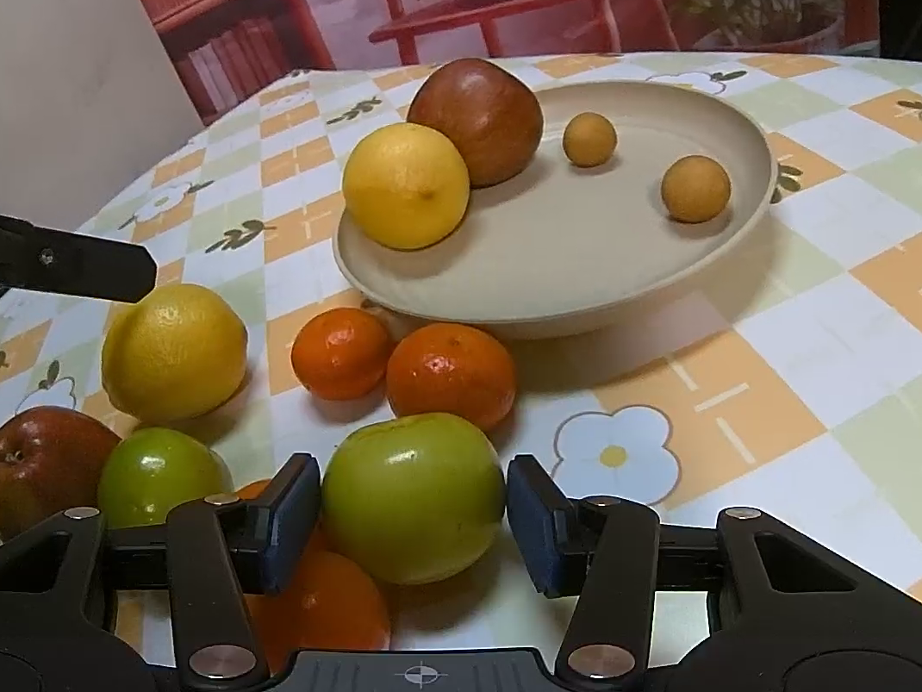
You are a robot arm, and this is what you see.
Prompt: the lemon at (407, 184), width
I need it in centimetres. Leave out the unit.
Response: 5.5

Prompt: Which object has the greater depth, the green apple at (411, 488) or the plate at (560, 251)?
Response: plate

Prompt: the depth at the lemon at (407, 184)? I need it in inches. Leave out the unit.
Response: 10.3

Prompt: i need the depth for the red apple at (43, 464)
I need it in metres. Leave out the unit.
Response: 0.185

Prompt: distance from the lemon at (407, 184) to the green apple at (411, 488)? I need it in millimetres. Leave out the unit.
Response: 162

